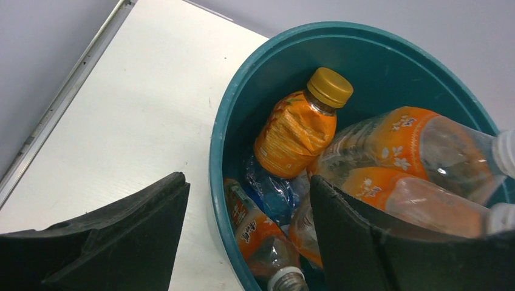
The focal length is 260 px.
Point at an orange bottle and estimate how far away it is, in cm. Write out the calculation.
Position in the image: (296, 136)
Opposite edges: (262, 167), (345, 79)
Apparent size = sqrt((345 - 262)^2 + (167 - 79)^2) = 121 px
Real size ≈ 11.8 cm
Distance = focal length * real size / apparent size = 260 * 11.8 / 121 = 25.4 cm
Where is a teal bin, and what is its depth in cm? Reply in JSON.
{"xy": [398, 77], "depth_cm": 24.4}
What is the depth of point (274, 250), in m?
0.21
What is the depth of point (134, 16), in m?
0.47
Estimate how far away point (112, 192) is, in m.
0.37
